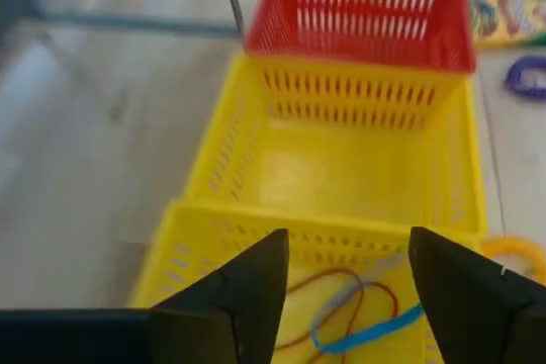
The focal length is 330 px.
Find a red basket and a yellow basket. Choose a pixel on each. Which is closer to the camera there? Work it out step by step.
Red basket: pixel (385, 31), depth ~ 29.7 cm
Yellow basket: pixel (340, 140), depth ~ 25.1 cm
Depths: 25.1 < 29.7
Closer: yellow basket
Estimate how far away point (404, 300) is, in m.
0.193
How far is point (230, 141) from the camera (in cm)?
20.4
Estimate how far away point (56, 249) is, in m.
0.212
